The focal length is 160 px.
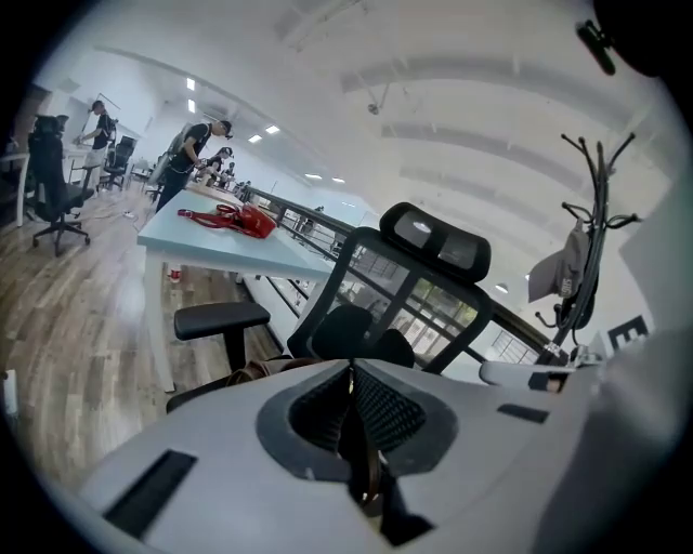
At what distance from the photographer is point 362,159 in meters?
3.44

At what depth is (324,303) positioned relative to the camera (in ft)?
1.75

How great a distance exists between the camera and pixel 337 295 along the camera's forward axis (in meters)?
0.53

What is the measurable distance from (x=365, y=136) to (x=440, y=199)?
244.3cm

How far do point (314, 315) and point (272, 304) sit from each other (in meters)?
1.08

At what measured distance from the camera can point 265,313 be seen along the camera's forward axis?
0.42 metres

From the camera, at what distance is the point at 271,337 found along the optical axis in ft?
3.97

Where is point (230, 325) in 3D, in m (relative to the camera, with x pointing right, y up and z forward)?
(-0.271, -0.110, 0.318)

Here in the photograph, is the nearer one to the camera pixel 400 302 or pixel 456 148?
pixel 400 302

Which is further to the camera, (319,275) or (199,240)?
(319,275)

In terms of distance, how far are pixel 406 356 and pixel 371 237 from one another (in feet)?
1.30

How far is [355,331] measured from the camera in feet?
1.60

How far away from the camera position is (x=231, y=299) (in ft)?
4.28

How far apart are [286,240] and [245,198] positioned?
7.777 feet

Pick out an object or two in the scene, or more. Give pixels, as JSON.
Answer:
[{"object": "coat stand", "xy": [590, 227]}, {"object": "thin brown strap", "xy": [370, 476]}]

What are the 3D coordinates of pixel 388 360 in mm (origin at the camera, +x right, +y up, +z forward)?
(117, -246, 442)

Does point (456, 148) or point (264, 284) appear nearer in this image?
point (264, 284)

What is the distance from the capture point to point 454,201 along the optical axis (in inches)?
137.54
